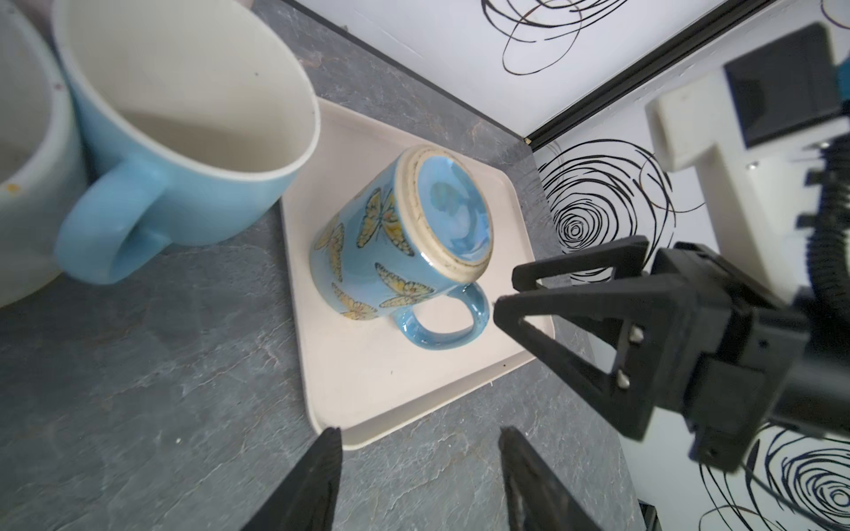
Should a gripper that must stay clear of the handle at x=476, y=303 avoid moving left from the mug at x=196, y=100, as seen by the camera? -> no
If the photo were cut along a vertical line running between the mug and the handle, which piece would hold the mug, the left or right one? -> left
